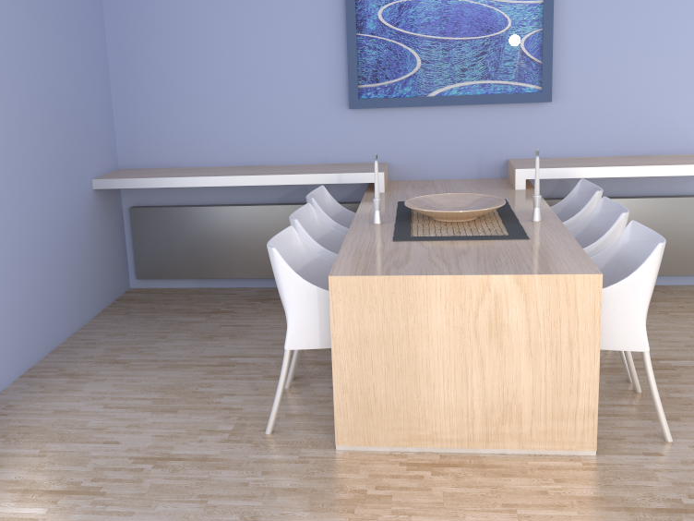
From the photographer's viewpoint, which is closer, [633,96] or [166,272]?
[633,96]

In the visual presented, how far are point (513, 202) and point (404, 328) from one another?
5.16ft

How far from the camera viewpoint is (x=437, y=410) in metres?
3.20

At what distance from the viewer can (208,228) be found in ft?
17.9

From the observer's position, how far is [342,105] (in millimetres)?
5254

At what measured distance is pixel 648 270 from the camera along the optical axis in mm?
3149

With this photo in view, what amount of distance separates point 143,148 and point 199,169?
0.45 meters

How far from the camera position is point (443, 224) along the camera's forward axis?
155 inches

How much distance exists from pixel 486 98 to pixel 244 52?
157 cm

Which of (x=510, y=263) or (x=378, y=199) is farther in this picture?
(x=378, y=199)

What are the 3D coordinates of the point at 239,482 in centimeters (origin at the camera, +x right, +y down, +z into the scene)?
(-40, 83, 305)

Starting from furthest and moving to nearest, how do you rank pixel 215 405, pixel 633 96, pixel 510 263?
pixel 633 96
pixel 215 405
pixel 510 263

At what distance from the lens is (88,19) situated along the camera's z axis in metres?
5.00

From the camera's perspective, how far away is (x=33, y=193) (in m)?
4.30

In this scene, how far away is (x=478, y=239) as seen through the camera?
3.59 m

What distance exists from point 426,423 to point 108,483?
1234mm

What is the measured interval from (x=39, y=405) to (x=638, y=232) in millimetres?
2794

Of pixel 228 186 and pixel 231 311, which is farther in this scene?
pixel 228 186

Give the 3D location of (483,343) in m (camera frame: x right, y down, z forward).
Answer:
(0.51, 0.31, 3.11)

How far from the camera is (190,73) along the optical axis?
17.4 ft

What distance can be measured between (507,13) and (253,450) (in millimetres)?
3110

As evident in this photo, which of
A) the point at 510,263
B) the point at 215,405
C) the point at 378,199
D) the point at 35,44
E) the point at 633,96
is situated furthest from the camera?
the point at 633,96

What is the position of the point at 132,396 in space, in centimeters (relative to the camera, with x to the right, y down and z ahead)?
(-102, 64, 386)
